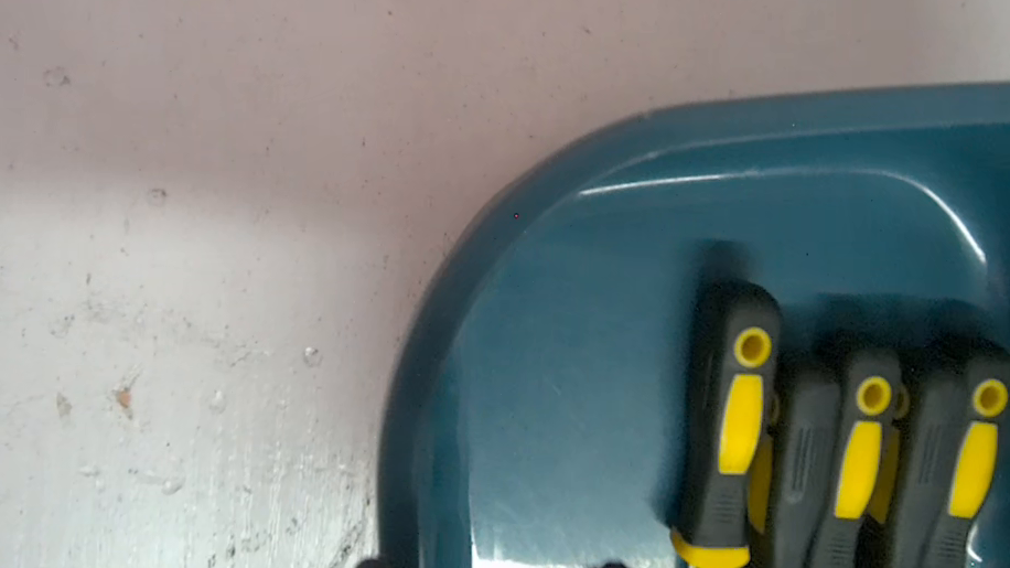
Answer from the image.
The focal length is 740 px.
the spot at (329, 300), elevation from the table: 0.000 m
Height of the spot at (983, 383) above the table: 0.016 m
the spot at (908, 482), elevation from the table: 0.017 m
